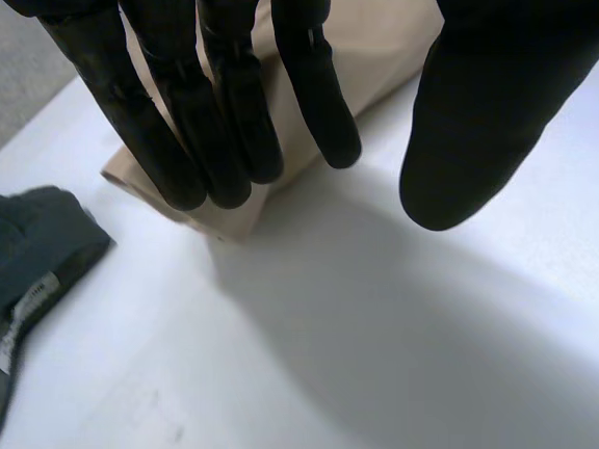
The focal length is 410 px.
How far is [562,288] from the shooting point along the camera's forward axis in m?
0.132

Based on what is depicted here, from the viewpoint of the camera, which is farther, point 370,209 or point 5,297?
point 5,297

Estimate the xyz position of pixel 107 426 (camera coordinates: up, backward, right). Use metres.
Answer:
(-0.095, -0.189, -0.090)

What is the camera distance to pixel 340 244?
0.180 metres

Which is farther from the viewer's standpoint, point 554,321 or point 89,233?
point 89,233

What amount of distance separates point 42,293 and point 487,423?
264 mm

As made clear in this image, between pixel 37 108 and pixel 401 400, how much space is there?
66.3 cm

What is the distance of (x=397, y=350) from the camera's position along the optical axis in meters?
0.145

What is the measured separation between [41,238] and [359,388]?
219 millimetres

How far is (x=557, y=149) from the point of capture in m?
0.160

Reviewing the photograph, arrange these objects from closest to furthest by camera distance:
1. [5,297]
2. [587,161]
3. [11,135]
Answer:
[587,161] → [5,297] → [11,135]

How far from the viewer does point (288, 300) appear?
0.180 meters

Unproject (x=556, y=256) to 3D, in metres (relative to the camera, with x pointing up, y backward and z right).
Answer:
(-0.011, -0.138, 0.087)

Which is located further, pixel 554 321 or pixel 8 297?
pixel 8 297

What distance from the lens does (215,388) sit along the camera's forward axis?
0.567 ft

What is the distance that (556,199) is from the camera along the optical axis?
149mm

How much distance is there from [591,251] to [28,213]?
0.314 meters

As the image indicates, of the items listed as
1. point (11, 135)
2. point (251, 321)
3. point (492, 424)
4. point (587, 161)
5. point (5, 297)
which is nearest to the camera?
point (492, 424)

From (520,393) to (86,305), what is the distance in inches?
9.36

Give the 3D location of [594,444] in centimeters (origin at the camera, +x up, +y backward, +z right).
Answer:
(-5.8, -10.9, 7.8)

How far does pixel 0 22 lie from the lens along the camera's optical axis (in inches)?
20.87

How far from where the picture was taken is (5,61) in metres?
0.549
